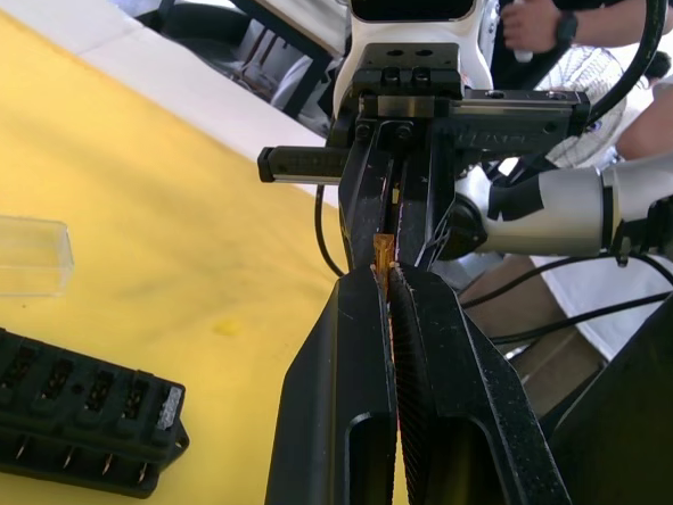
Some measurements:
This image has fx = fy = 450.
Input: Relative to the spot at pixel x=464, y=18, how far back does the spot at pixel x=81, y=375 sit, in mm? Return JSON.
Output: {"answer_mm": 34}
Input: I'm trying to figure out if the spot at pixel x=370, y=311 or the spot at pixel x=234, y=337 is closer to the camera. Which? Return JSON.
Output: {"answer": "spot at pixel x=370, y=311"}
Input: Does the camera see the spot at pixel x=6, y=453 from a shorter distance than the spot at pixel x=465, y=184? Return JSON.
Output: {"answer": true}
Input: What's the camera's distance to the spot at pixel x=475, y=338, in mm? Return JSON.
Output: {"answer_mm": 70}
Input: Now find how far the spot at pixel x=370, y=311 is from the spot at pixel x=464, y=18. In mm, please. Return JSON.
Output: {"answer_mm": 128}
